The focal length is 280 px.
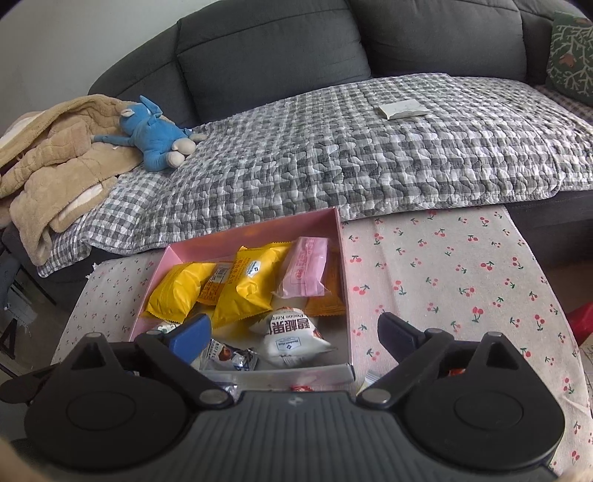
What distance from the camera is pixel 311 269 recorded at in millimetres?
269

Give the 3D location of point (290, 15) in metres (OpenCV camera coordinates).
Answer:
(-0.011, -0.713, 0.604)

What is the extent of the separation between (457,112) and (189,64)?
79.9 centimetres

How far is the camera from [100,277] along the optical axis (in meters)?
0.477

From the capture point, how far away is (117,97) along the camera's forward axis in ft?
2.589

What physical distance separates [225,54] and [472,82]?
2.396 ft

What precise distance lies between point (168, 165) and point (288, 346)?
24.63 inches

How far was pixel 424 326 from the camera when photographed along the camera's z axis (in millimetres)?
243

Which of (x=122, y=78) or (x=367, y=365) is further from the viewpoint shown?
(x=122, y=78)

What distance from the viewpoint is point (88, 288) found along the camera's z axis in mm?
468

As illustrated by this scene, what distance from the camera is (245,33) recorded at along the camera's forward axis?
0.638 meters

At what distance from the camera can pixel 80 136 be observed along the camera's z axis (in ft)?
2.078

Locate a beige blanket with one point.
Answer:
(56, 167)

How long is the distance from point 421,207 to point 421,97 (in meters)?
0.316

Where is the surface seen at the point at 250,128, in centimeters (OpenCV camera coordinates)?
(-10.8, -30.5, 62.7)

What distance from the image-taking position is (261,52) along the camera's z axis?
655 millimetres

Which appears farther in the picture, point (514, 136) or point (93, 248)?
point (93, 248)

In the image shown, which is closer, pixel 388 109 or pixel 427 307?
pixel 427 307
